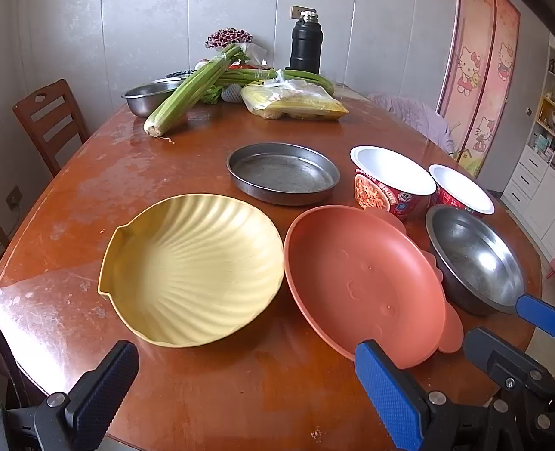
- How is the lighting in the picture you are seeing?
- The scene is brightly and evenly lit, with some glare reflecting off the shiny tabletop.
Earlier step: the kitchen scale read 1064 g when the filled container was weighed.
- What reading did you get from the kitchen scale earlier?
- The kitchen scale read 1064 g.
- How far into the scene is the steel bowl at (475, 258), counting from the camera? (in inches) Answer in a sentence.
- The estimated depth of the steel bowl at (475, 258) from the camera is 10.0 inches.
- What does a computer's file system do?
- It organizes how data is stored, named and found on a storage device.
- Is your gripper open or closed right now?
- It is open.
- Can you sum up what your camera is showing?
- A glossy brown table holds a yellow shell-like dish, a reddish-orange dish, several metal and paper bowls, and some vegetables and bags at the back, with my gripper in the foreground.
